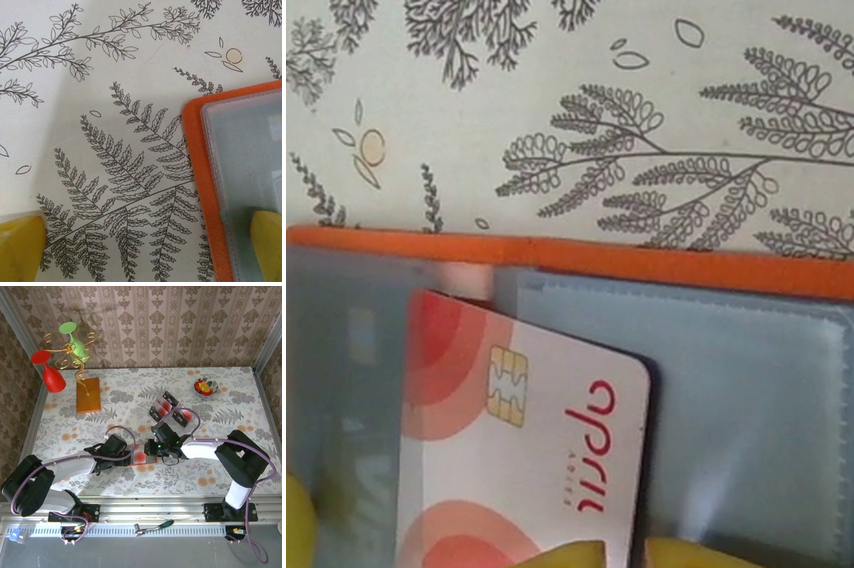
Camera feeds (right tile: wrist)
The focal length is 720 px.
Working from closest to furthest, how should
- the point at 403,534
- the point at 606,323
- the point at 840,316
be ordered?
the point at 840,316, the point at 606,323, the point at 403,534

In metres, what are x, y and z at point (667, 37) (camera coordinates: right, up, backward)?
(0.014, 0.036, -0.104)

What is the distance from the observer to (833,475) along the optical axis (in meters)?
0.082

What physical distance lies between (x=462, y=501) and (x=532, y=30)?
0.257ft

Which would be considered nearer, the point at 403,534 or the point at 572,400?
the point at 572,400

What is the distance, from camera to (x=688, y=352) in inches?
3.70

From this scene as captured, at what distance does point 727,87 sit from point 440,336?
61mm

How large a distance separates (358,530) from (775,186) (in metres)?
0.102

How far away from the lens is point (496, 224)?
0.417 ft

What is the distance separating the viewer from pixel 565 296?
107mm

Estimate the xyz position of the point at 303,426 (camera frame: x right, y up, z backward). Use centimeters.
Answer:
(-5.5, -3.0, -15.1)

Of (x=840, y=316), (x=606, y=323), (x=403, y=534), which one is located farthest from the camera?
(x=403, y=534)

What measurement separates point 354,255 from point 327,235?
0.051ft

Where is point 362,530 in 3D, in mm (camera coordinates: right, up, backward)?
(-40, -48, -139)

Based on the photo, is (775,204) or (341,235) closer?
(775,204)

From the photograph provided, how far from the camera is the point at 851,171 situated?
8.9 cm

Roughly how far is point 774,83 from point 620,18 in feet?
0.091

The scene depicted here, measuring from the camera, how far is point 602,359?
0.100 metres

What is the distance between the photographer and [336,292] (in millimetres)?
140

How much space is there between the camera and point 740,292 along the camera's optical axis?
3.69 inches

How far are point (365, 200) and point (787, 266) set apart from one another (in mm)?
91

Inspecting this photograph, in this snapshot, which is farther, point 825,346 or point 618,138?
point 618,138

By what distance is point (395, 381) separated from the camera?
0.129 metres
